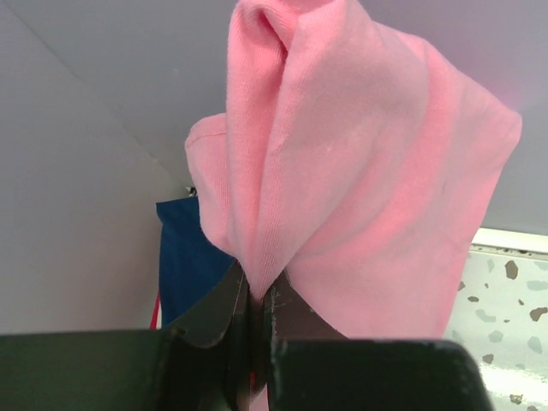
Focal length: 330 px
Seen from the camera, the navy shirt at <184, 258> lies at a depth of 320mm.
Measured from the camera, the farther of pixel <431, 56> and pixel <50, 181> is pixel <50, 181>.
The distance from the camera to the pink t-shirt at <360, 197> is 142mm.
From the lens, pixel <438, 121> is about 158mm away.
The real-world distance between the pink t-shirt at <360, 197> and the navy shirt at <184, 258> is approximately 224mm.
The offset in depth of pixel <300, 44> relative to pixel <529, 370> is -225mm.
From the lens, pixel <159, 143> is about 368mm away.
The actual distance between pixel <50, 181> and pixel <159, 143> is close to 122mm.
